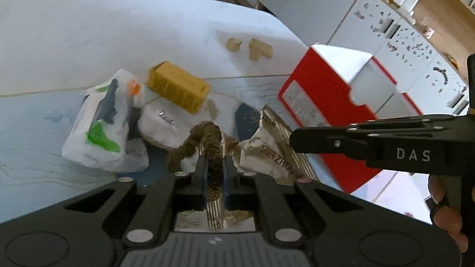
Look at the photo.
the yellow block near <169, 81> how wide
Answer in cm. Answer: 4.2
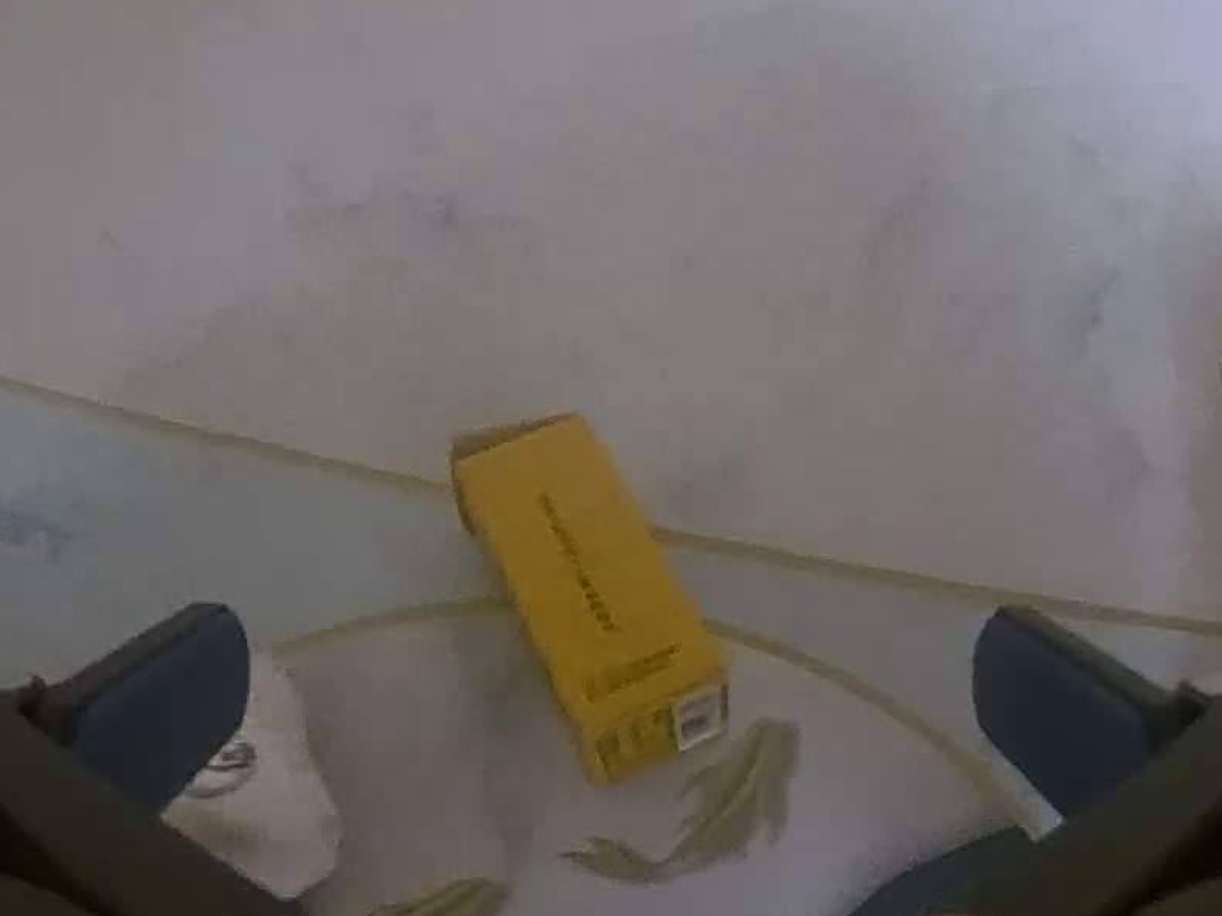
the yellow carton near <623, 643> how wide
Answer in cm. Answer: 3.0
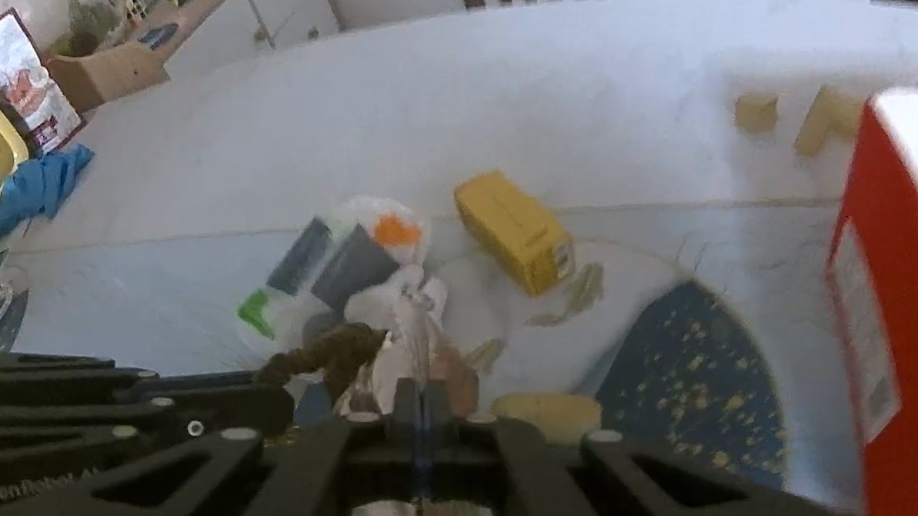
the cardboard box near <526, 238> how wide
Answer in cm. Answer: 3.8
